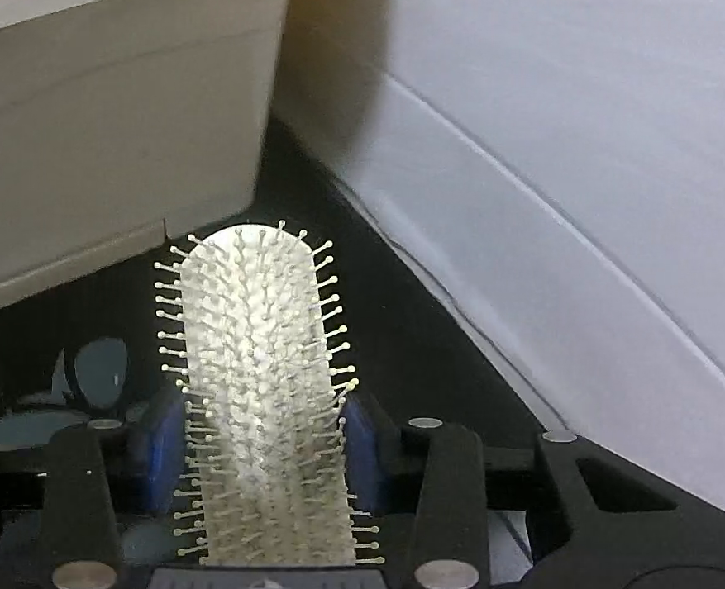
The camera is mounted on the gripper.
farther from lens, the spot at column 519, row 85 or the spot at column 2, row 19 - the spot at column 519, row 85
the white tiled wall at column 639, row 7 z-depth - 17.2 centimeters
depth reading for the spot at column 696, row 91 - 17.0 centimeters
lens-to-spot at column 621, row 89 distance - 19.4 centimeters
